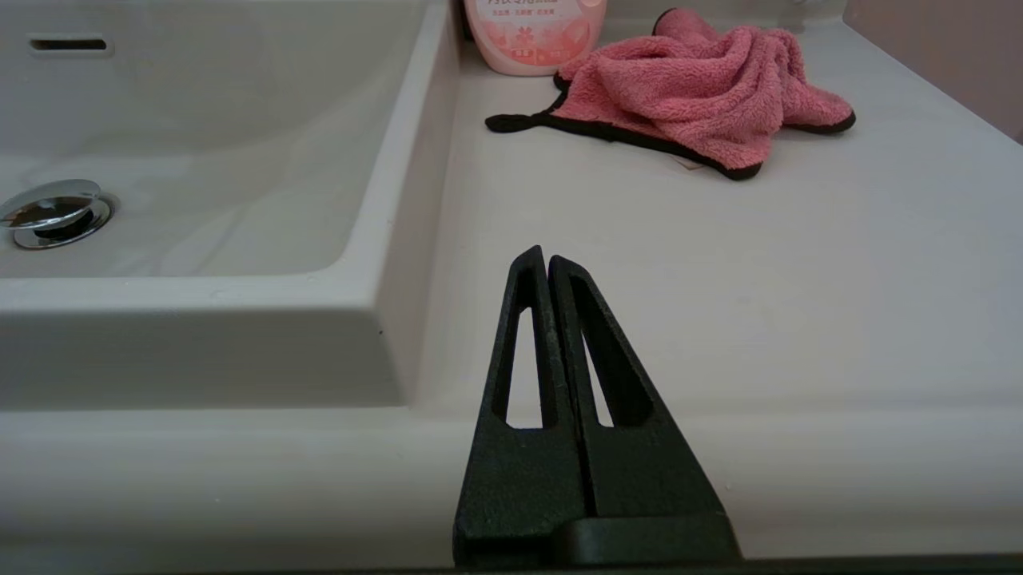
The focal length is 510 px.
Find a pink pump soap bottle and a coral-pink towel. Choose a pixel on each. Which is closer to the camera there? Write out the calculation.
Pink pump soap bottle: at (534, 32), depth: about 38.2 cm
Coral-pink towel: at (696, 88), depth: about 29.8 cm
Comparison: 29.8 < 38.2
Answer: coral-pink towel
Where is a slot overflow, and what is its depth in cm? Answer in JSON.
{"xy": [69, 45], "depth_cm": 39.8}
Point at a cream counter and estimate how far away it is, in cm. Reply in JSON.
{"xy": [719, 263], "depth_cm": 25.2}
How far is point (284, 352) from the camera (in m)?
0.171
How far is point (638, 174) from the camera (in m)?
0.305
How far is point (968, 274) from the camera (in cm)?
24.2
